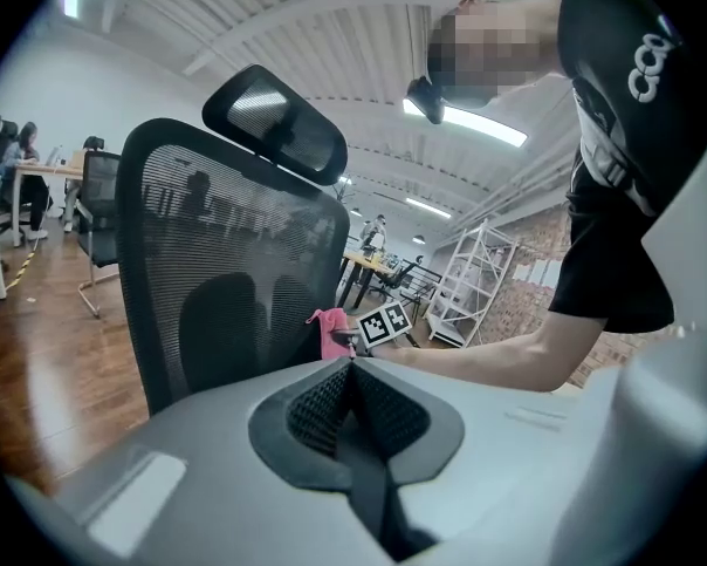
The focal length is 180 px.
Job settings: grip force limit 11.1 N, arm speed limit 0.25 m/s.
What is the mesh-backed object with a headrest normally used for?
It is an office chair, normally used for sitting at a desk.
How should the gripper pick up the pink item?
It looks soft and thin, so pinch a fold of it gently and lift it slowly so it doesn't snag.
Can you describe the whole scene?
This is a bright, open office with a wooden floor, long ceiling lights and a brick wall. A black mesh chair stands close to the gripper, and a person in a black T-shirt leans in from the right with an arm reaching toward the middle. Other people and desks can be seen in the background.
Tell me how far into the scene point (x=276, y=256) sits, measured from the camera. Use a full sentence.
The distance between the camera and point (x=276, y=256) comes out to 1 ft.
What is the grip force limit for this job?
The grip force limit is 11.1 N.
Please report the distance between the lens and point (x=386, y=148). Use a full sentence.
From where the picture was taken, point (x=386, y=148) is about 10 ft away.
